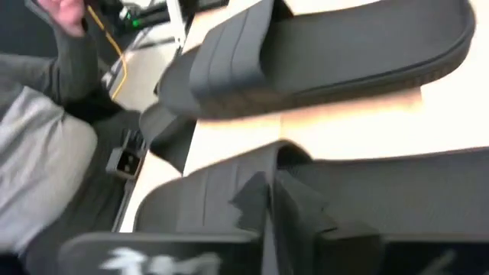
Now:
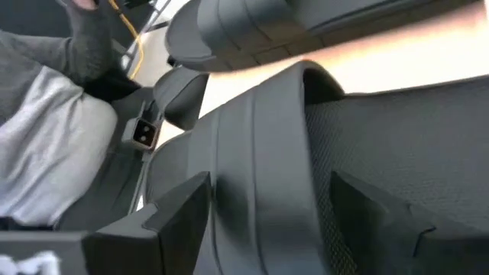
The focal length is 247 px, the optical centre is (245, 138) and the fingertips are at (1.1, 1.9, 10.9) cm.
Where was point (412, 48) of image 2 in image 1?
[367, 118]
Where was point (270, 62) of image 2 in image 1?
[251, 115]
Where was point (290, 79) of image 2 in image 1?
[267, 157]
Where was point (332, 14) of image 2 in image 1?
[303, 85]
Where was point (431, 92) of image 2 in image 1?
[375, 165]
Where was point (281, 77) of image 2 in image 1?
[261, 152]
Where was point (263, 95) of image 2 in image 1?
[247, 165]
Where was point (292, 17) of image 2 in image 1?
[270, 86]
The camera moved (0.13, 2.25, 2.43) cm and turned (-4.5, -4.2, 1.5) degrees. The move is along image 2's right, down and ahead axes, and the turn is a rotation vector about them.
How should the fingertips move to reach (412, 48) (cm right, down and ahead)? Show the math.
Match in image 1: (367, 118)
Lens distortion: small
With the camera's turn undone = (367, 118) rotated by (4.5, 4.2, -1.5) degrees = (391, 93)
Disparity in y = 93 - 48 = 45 px
Pixels from centre = 93 - 138 = -45 px
Depth = (focal length × move down - pixels from centre × move ahead) / disparity = (247 × 2.25 - (-45) × 2.43) / 45 = (555.75 - (-109.35)) / 45 = 665.1 / 45 = 14.8 cm
Right of the camera = (x - centre x) × depth / focal length = (412 - 245) × 14.8 / 247 = 10.0 cm
Down from the camera = (y - centre y) × depth / focal length = (48 - 138) × 14.8 / 247 = -5.4 cm
Offset = (right, down, depth) - fingertips = (10.0, -5.4, 14.8) - (1.1, 1.9, 10.9) = (8.9, -7.3, 3.9) cm
Between the fingers? no
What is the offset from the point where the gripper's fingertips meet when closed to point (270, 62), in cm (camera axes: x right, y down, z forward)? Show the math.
Match in image 1: (251, 115)
Lens distortion: small
With the camera's turn undone = (251, 115) rotated by (4.5, 4.2, -1.5) degrees = (268, 95)
Disparity in y = 95 - 62 = 33 px
Pixels from centre = 95 - 138 = -43 px
Depth = (focal length × move down - pixels from centre × move ahead) / disparity = (247 × 2.25 - (-43) × 2.43) / 33 = (555.75 - (-104.49)) / 33 = 660.24 / 33 = 20.0 cm
Right of the camera = (x - centre x) × depth / focal length = (270 - 245) × 20.0 / 247 = 2.0 cm
Down from the camera = (y - centre y) × depth / focal length = (62 - 138) × 20.0 / 247 = -6.2 cm
Offset = (right, down, depth) - fingertips = (2.0, -6.2, 20.0) - (1.1, 1.9, 10.9) = (0.9, -8.1, 9.1) cm
Between the fingers? no
